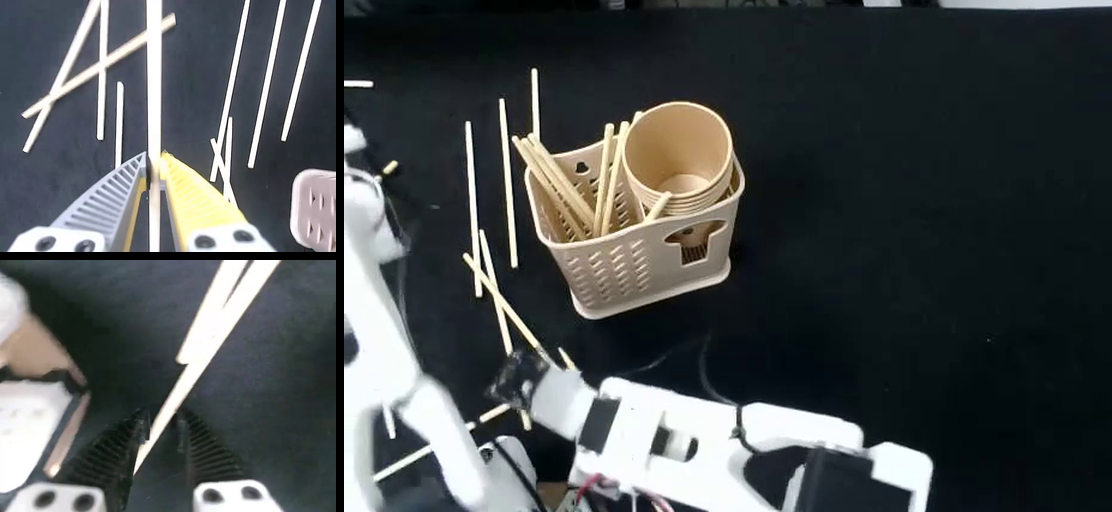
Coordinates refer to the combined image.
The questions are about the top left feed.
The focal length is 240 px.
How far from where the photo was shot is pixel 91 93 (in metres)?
0.26

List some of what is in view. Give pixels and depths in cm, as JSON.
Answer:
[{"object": "basket", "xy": [315, 209], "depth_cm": 20.1}]

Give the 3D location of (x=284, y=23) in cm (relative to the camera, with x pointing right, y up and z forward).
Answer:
(12.8, 10.5, 25.3)

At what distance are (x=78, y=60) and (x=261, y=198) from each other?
0.792ft

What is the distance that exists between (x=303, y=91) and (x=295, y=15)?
81 millimetres

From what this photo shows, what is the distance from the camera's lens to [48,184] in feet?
0.84

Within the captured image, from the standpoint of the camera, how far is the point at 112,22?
0.879 ft

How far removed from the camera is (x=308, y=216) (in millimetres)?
210

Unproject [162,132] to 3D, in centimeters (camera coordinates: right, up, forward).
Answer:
(0.0, -1.0, 25.2)

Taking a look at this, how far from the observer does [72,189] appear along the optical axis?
254 mm

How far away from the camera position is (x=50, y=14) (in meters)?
0.28

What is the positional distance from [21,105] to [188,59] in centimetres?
19.2

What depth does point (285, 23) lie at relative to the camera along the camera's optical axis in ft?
0.83

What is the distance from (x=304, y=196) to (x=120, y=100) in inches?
8.00

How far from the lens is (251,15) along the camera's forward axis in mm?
256
